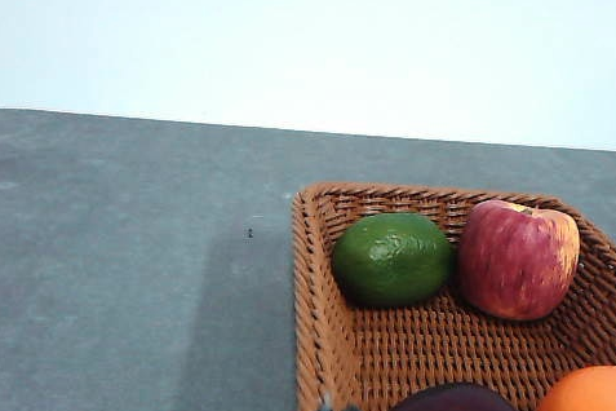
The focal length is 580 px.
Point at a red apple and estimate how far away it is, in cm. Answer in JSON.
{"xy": [519, 250], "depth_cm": 33.4}
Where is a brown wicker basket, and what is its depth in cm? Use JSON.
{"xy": [367, 357], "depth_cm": 32.8}
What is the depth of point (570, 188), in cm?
63.4
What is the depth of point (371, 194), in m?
0.40
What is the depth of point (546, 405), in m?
0.24
